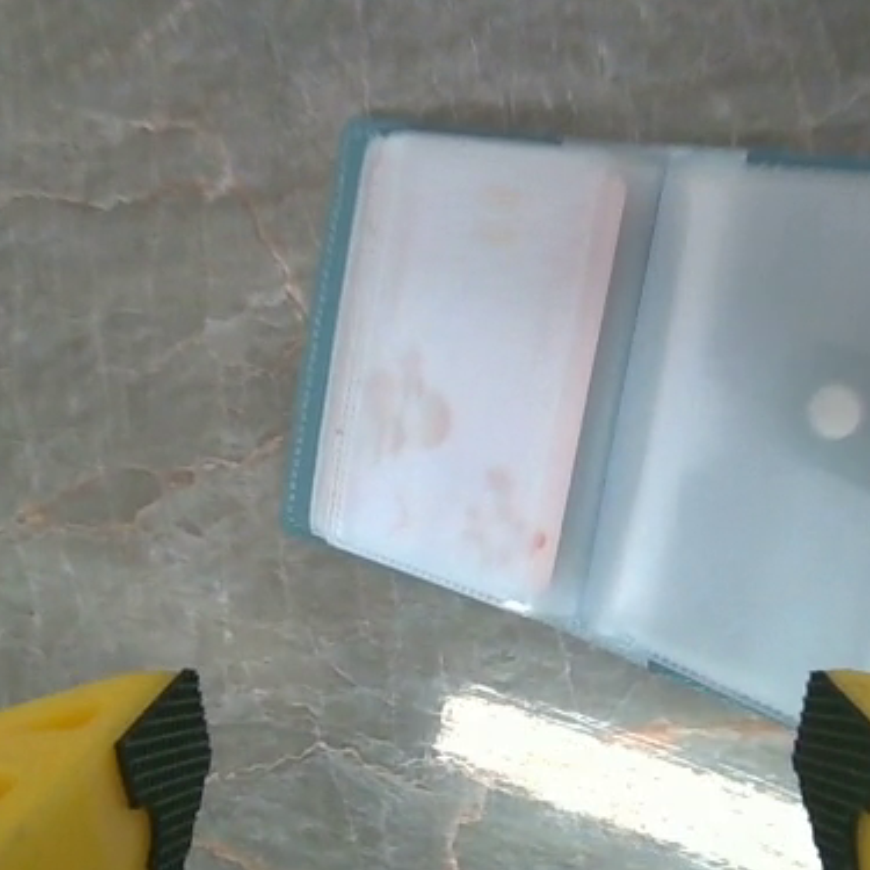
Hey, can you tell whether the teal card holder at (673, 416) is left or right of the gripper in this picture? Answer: right
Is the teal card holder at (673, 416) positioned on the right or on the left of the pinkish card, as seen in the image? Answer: right
